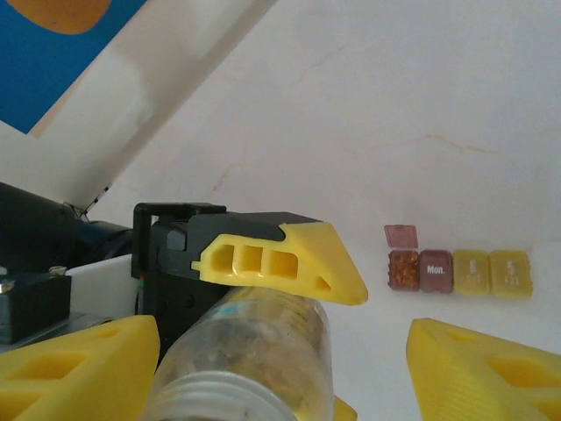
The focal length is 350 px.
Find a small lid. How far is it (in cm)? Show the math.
Location: (400, 236)
Opposite edges: (387, 236), (416, 236)
Size in the image = 416 - 387 = 29 px
True size ≈ 2.6 cm
Distance = focal length · true size / size in the image = 350 · 2.6 / 29 = 31.4 cm
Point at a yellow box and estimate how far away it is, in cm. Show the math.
Location: (472, 281)
Opposite edges: (471, 250), (471, 294)
Size in the image = 294 - 250 = 44 px
True size ≈ 3.9 cm
Distance = focal length · true size / size in the image = 350 · 3.9 / 44 = 31.0 cm
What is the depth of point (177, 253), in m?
0.143
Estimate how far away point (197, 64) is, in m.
0.680
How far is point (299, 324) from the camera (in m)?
0.106
